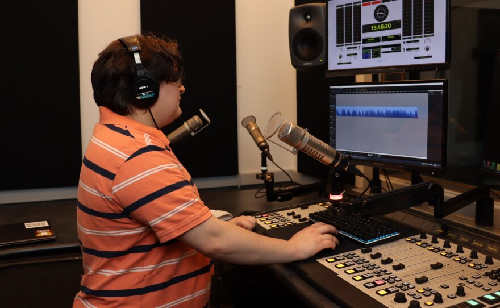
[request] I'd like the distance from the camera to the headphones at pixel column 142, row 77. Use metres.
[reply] The depth is 2.18m.
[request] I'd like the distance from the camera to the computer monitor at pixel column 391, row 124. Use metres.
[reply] The depth is 2.78m.
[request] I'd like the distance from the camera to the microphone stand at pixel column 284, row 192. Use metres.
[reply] The depth is 3.07m.
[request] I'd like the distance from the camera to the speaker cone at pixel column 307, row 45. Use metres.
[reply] The depth is 3.26m.
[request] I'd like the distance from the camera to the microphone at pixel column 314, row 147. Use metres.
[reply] The depth is 2.43m.
